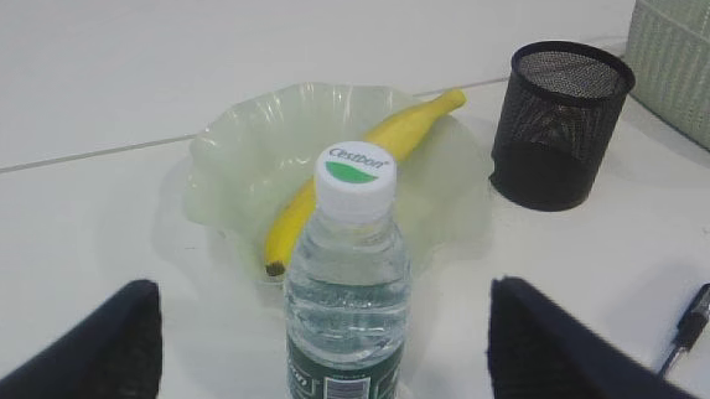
Operator: Does the end effector have to travel left to line up with the bottle?
Robot: Nope.
Operator: In gripper-forward terms, how far away is the bottle from the tips? Use centimetres.
Robot: 11.7cm.
Operator: gripper pushed 20cm where it points... still short of the banana?
Robot: Yep.
